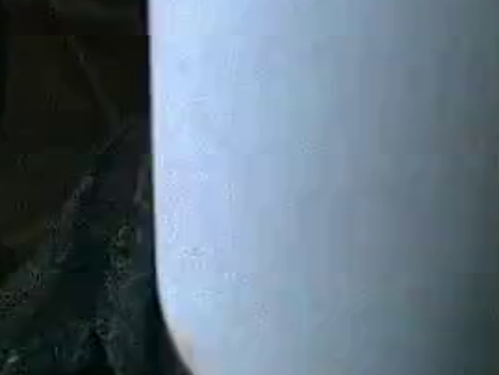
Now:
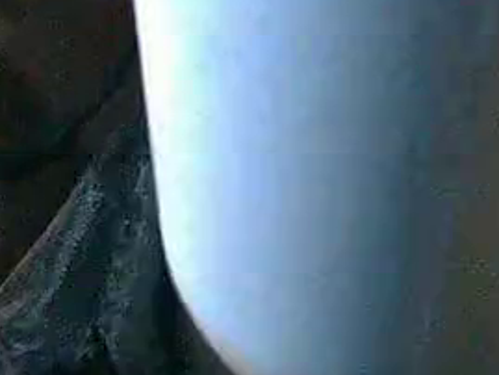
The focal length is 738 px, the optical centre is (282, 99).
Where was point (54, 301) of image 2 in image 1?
on the gripper
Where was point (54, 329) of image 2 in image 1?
on the gripper
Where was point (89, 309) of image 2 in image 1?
on the gripper
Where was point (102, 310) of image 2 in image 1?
on the gripper
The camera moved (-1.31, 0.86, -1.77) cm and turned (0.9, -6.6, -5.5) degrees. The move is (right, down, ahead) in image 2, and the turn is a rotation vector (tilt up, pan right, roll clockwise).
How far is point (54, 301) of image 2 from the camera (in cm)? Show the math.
Match in image 1: it moves with the camera, so can't triangulate
Depth by eye ≈ 6.3 cm
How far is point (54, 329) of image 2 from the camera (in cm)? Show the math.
Match in image 1: it moves with the camera, so can't triangulate
Depth by eye ≈ 6.0 cm
